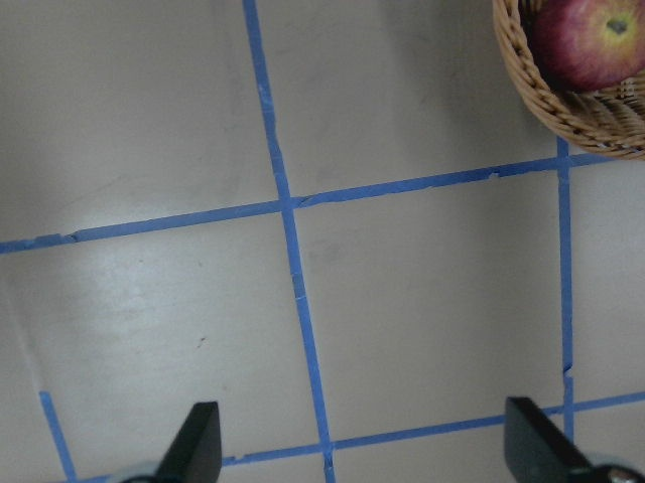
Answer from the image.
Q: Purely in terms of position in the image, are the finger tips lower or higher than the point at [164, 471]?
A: Higher.
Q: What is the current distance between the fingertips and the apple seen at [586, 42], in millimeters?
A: Roughly 282 millimeters.
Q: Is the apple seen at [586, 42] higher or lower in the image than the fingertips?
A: Higher.
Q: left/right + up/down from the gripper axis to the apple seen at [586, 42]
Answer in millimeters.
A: Right by 157 millimeters, up by 170 millimeters.
